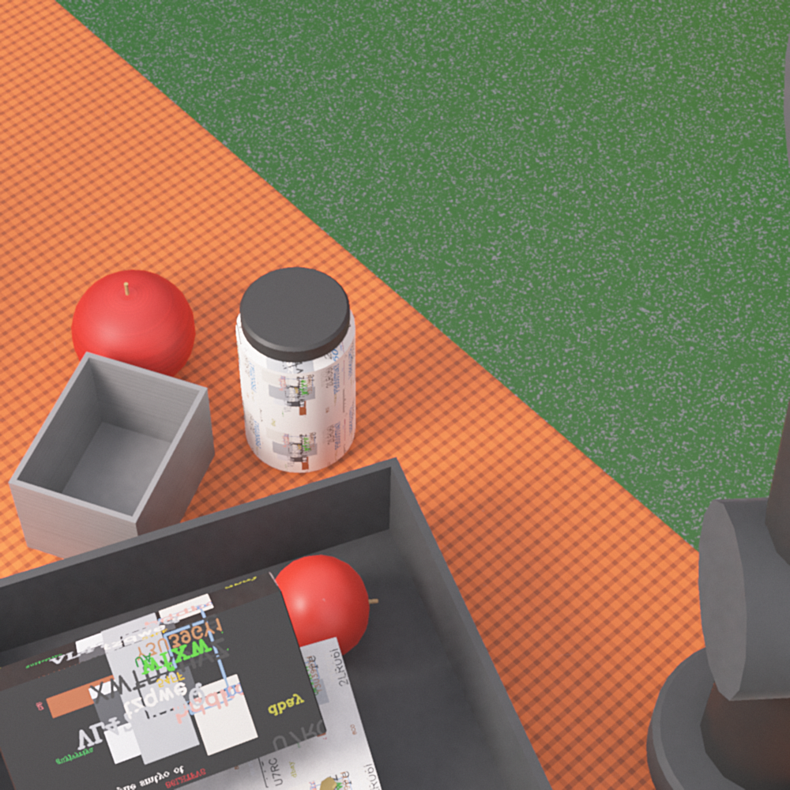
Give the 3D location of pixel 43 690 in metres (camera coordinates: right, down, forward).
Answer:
(-0.185, 0.156, 0.899)

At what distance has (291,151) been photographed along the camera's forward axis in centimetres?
253.5

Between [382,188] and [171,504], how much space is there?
1455 mm

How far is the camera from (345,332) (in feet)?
3.481

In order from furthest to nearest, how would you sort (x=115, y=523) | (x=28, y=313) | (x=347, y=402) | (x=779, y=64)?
1. (x=779, y=64)
2. (x=28, y=313)
3. (x=347, y=402)
4. (x=115, y=523)

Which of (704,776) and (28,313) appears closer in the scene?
(704,776)

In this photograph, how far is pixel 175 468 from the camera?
3.543ft

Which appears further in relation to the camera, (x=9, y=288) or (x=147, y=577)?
(x=9, y=288)

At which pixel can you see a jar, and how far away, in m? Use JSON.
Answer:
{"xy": [297, 369], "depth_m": 1.054}

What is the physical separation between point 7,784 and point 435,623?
10.82 inches

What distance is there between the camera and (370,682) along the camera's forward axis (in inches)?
41.38

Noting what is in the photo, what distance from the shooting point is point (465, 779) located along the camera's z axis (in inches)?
39.92

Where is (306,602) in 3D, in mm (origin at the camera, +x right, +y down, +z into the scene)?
(-52, 123, 1015)

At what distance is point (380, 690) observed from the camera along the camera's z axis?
104.8 centimetres

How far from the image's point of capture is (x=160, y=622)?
926mm

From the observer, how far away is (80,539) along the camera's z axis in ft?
3.528

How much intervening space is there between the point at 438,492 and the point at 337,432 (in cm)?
8.0

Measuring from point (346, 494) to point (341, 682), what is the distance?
13.3 cm
